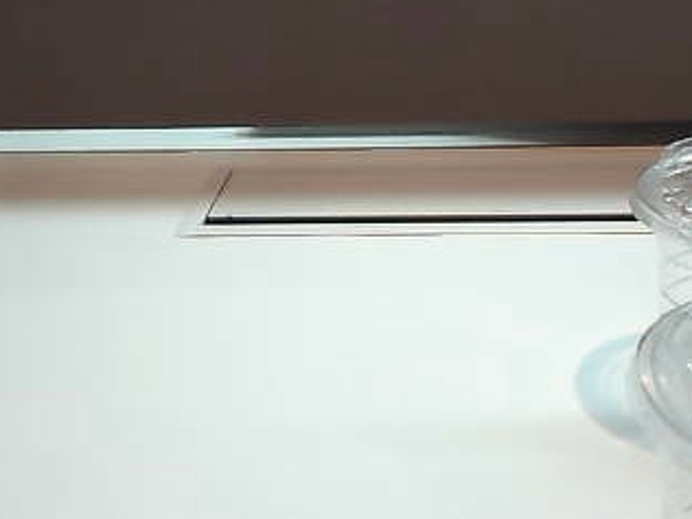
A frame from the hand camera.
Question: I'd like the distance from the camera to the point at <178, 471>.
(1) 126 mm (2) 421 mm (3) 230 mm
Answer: 2

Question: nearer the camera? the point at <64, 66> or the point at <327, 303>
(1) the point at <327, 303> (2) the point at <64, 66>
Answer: 1

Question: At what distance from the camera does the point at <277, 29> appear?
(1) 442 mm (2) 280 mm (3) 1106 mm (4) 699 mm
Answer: 4

